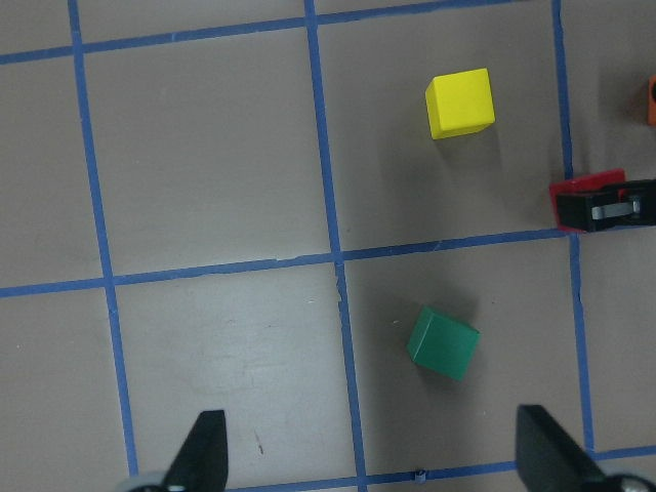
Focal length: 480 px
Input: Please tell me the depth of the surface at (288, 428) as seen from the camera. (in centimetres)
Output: 49.9 centimetres
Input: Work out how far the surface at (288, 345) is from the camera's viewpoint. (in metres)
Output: 0.494 metres
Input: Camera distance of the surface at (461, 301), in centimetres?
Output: 48.9 centimetres
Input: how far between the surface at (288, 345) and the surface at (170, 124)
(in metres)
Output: 0.257 metres
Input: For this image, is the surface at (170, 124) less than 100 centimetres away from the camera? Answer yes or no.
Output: yes
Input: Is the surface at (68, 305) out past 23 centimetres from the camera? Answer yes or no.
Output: yes
